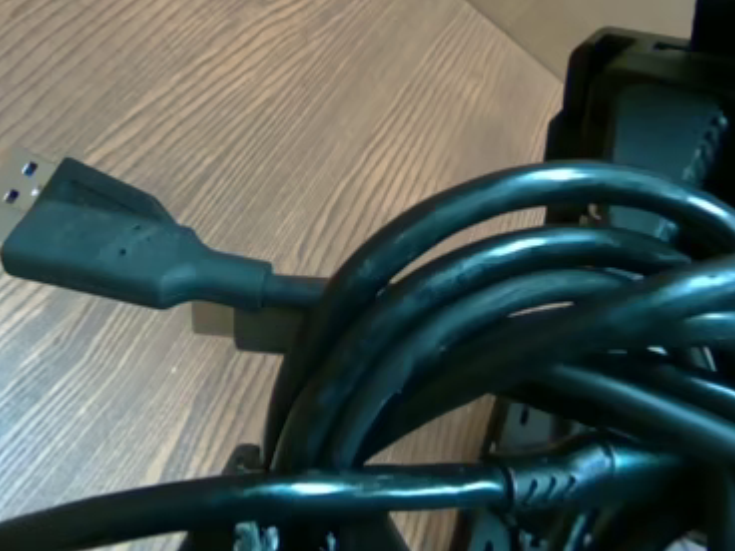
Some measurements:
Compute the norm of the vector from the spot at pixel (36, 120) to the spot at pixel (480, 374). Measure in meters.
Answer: 0.441
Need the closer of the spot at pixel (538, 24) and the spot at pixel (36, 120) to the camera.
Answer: spot at pixel (36, 120)
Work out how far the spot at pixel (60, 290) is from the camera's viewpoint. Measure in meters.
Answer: 0.389
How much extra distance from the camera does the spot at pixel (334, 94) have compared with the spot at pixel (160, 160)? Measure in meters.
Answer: 0.133
